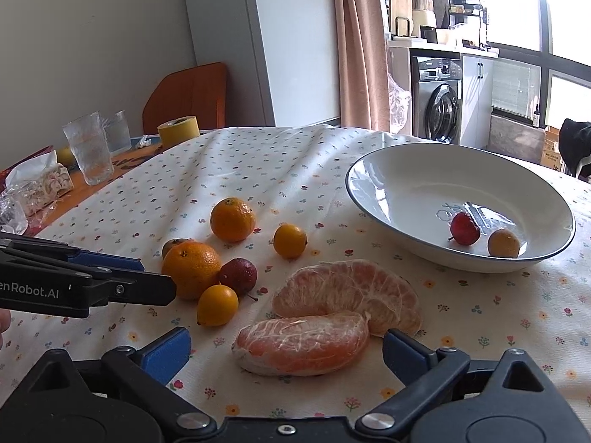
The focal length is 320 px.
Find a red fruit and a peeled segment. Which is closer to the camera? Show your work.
Red fruit: at (465, 232), depth ≈ 20.7 cm
Peeled segment: at (303, 346), depth ≈ 14.8 cm
Comparison: 14.8 < 20.7
Closer to the camera: peeled segment
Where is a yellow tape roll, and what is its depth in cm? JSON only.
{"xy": [182, 129], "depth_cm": 53.7}
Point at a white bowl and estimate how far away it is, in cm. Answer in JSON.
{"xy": [411, 186], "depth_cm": 29.2}
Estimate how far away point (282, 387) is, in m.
0.15
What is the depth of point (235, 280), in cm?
20.4
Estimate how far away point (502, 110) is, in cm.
199.6
